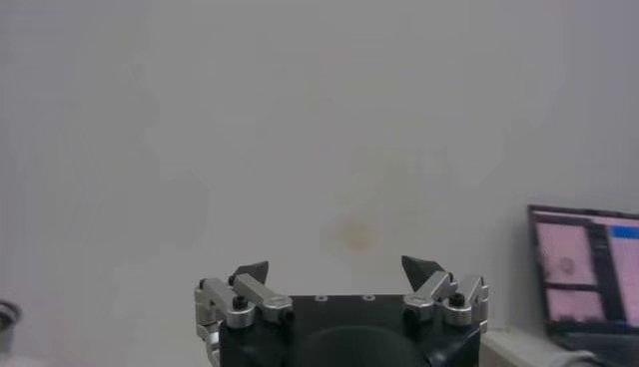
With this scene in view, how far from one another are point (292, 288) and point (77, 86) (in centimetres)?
57.4

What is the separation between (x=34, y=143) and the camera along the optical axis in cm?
62.0

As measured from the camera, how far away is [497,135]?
70.3 centimetres

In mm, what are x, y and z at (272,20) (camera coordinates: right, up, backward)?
(-103, 348, -674)

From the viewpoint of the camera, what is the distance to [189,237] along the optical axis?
0.627m

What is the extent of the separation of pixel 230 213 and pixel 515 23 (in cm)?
74.4

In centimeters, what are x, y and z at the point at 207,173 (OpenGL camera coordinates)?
(-22.4, 3.2, -63.9)

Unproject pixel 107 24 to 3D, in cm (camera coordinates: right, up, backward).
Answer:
(-42.9, 32.9, -64.9)

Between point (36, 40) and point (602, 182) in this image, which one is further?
point (602, 182)

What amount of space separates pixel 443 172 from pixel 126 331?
2.261 ft

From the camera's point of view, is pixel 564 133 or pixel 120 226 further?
pixel 564 133

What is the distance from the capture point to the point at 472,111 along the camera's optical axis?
0.700m

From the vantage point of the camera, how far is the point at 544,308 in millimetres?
605

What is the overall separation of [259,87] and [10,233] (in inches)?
21.10

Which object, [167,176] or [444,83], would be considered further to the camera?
[444,83]

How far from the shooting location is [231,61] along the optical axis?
66.1 centimetres

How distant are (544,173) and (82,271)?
0.955 metres

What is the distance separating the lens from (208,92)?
0.652 meters

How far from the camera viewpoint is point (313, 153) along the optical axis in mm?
661

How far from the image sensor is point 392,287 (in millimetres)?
655

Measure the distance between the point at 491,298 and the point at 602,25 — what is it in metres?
0.674
